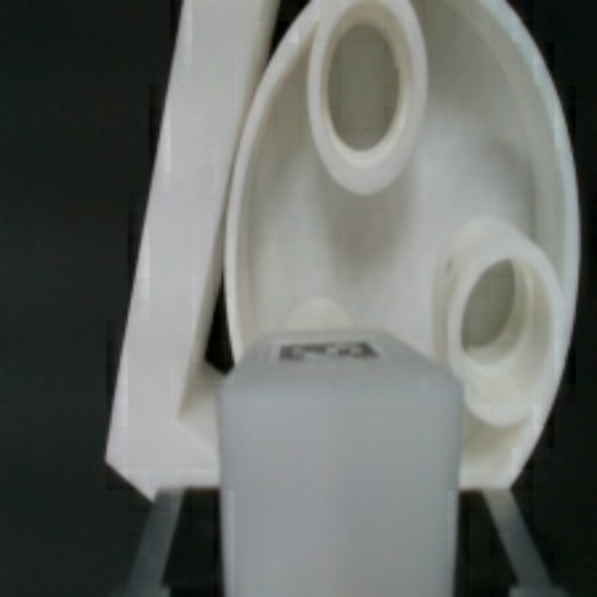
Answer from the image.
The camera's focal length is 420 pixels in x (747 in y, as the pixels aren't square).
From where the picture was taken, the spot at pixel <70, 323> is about 16.5 cm away.
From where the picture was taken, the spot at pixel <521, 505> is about 16.3 cm away.
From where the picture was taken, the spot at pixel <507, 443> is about 13.0 cm away.
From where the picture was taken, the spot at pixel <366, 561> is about 6.5 cm away.
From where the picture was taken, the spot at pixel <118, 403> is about 13.6 cm away.
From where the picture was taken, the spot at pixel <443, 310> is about 13.0 cm away.
